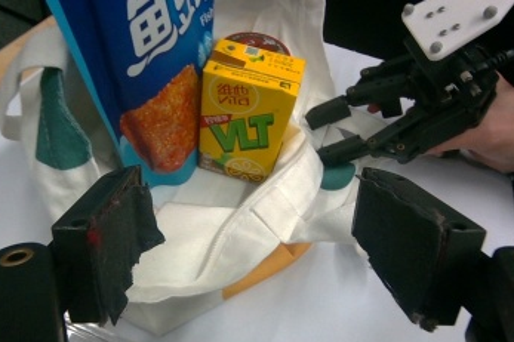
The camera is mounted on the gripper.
Is the breadth of the yellow VLT carton smaller than 100 mm? Yes
Which of the two, the blue snack bag at <129, 59> or the white tote bag at <225, 230>, is further from the camera? The white tote bag
How far does the camera sit from the yellow VLT carton, in mm? Roughly 223 mm
